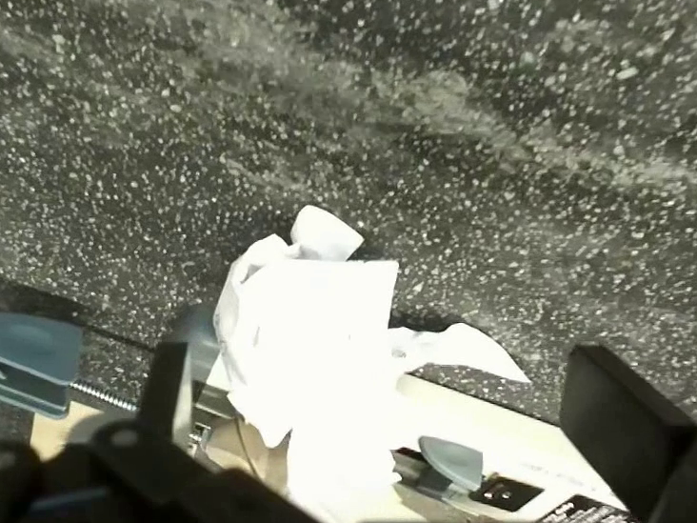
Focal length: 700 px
nearer the camera? point 652,411 or point 539,95
Answer: point 652,411
Measure point 539,95 to the crumpled tissue located at 301,343, straight line. (Unit: m)
Answer: 0.128
how about the crumpled tissue located at 301,343, is it farther than 0.2 m from the camera
Yes or no?
Answer: yes
